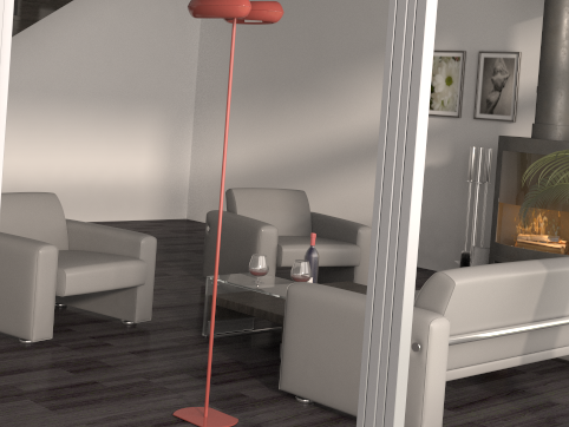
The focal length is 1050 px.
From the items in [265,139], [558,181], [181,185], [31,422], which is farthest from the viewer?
[181,185]

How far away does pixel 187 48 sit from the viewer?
11.3 meters

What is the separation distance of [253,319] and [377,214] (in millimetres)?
2939

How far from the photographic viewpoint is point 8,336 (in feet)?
18.5

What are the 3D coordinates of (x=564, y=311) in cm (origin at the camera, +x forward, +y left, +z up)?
(527, -137, -47)

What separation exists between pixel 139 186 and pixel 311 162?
6.50ft

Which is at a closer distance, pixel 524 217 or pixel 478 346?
pixel 478 346

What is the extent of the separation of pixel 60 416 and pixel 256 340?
186 centimetres

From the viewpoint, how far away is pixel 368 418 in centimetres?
352

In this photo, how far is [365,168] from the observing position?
387 inches

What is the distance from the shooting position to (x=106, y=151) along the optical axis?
35.2 feet

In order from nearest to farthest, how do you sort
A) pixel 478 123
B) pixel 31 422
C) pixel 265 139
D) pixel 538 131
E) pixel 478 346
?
pixel 31 422 < pixel 478 346 < pixel 538 131 < pixel 478 123 < pixel 265 139

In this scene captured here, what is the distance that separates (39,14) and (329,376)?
17.3ft

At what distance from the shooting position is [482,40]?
8898mm

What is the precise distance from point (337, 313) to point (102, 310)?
80.1 inches

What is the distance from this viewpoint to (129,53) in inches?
424

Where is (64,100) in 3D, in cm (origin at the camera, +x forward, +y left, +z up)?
(1027, 219, 112)

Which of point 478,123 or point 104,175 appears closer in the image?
point 478,123

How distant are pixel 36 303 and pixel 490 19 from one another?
5019mm

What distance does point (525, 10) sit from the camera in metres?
8.60

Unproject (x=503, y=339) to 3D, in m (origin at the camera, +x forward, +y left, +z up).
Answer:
(4.95, -1.00, -0.57)

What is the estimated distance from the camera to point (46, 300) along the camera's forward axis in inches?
215

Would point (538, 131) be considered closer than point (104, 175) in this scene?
Yes
